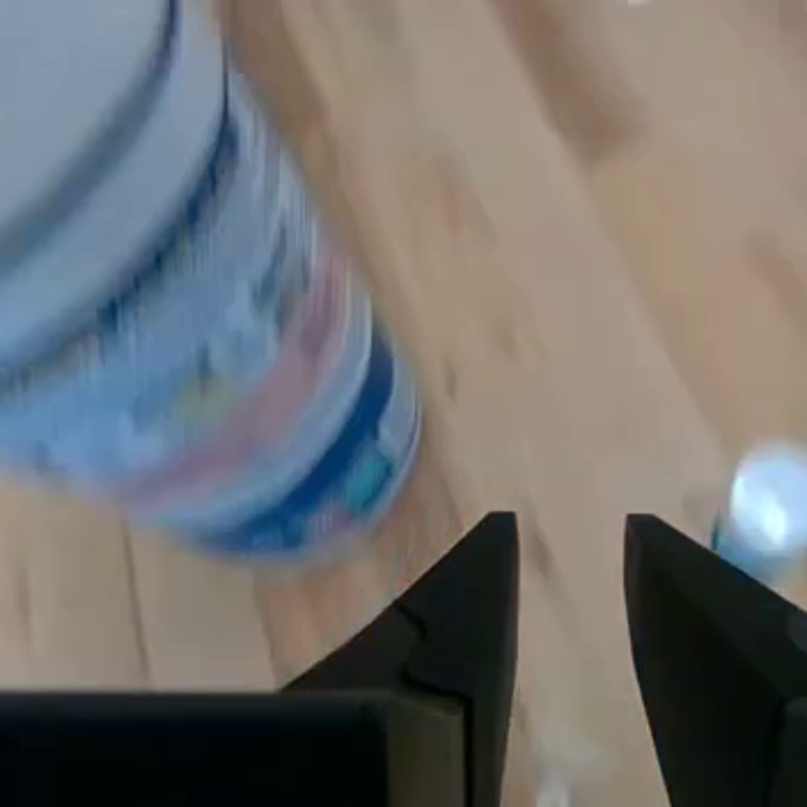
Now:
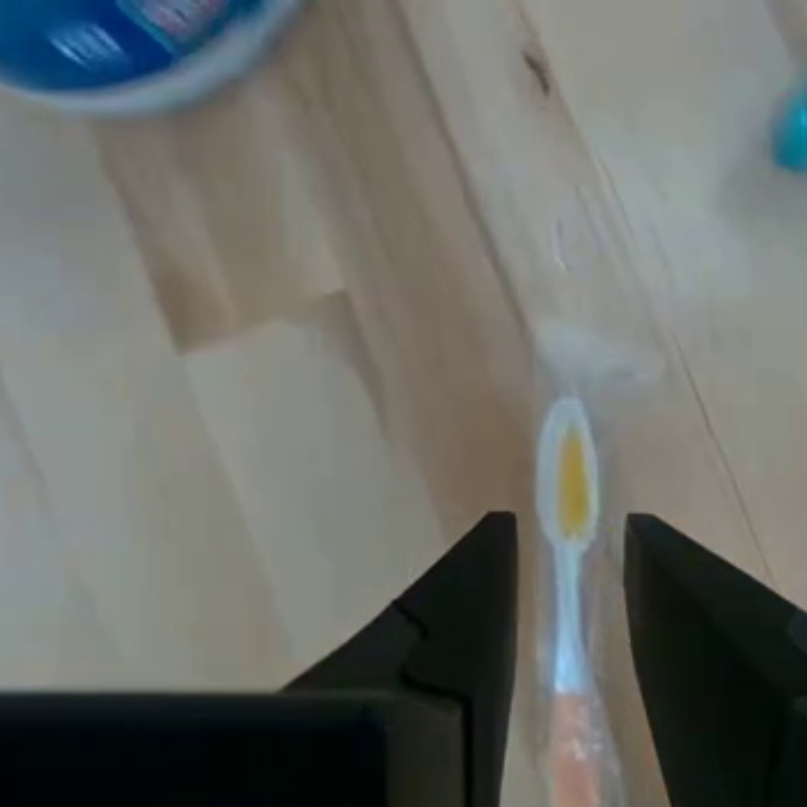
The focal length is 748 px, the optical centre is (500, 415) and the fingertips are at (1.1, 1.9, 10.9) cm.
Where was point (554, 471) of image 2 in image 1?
out of view
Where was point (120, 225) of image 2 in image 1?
[257, 629]
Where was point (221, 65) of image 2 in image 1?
[340, 545]
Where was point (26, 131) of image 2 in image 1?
[214, 589]
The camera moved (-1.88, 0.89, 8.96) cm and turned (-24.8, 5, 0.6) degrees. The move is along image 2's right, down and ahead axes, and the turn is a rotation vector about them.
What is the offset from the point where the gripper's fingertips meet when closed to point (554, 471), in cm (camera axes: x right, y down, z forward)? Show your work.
Match in image 1: out of view, so can't triangulate
Estimated depth ≈ 16.8 cm
Right of the camera = (x - centre x) * depth / focal length = (554 - 500) * 16.8 / 748 = 1.2 cm
Down from the camera = (y - centre y) * depth / focal length = (471 - 415) * 16.8 / 748 = 1.3 cm
From the fingertips = (right, down, depth) - fingertips = (1.2, 1.3, 16.8) - (1.1, 1.9, 10.9) = (0.1, -0.6, 5.9) cm
Is that point where the fingertips would close? no
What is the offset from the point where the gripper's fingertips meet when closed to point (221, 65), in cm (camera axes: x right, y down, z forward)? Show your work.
Match in image 1: (340, 545)
Lens distortion: small
Without the rotation = (340, 545) rotated by (24.8, -5, -0.6) degrees = (265, 217)
Disparity in y = 217 - 65 = 152 px
Pixels from centre = 217 - 415 = -198 px
Depth = (focal length * move down - pixels from centre * move ahead) / disparity = (748 * 0.89 - (-198) * 8.96) / 152 = (665.72 - (-1774.08)) / 152 = 2439.8 / 152 = 16.1 cm
Right of the camera = (x - centre x) * depth / focal length = (221 - 500) * 16.1 / 748 = -6.0 cm
Down from the camera = (y - centre y) * depth / focal length = (65 - 415) * 16.1 / 748 = -7.5 cm
From the fingertips = (right, down, depth) - fingertips = (-6.0, -7.5, 16.1) - (1.1, 1.9, 10.9) = (-7.1, -9.4, 5.2) cm
Is that point where the fingertips would close? no
